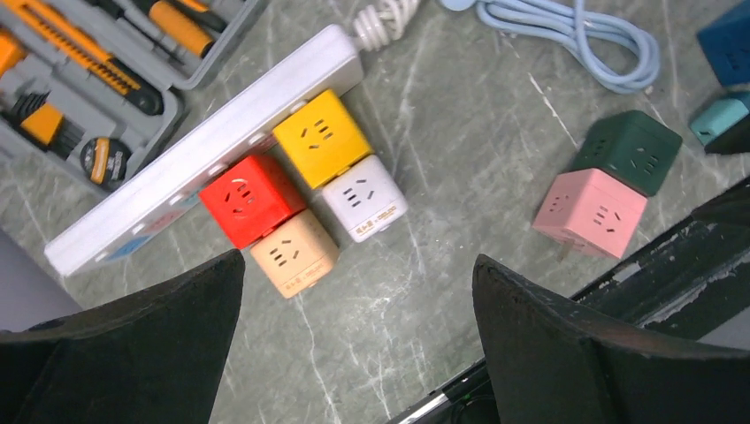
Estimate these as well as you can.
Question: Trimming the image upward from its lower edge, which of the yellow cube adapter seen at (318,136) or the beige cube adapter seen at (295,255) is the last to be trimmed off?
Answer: The yellow cube adapter.

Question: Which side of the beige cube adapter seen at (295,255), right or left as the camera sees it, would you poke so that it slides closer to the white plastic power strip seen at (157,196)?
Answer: Right.

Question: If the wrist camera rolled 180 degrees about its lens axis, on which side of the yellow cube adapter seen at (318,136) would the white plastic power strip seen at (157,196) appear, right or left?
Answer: Right.

